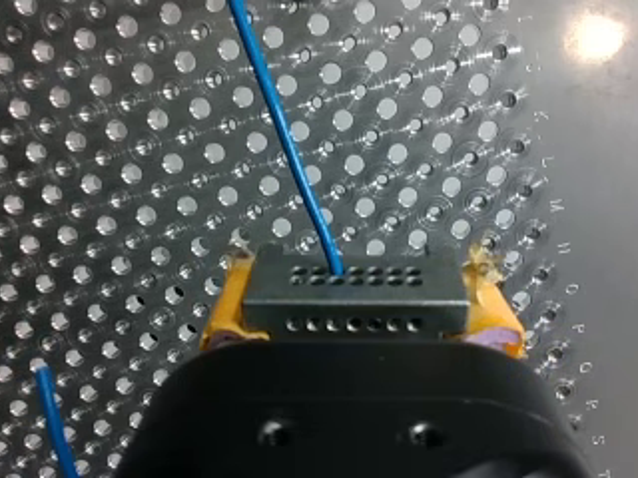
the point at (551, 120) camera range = 28.0 centimeters
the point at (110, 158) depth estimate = 28.5 centimeters
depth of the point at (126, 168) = 28.5 centimeters
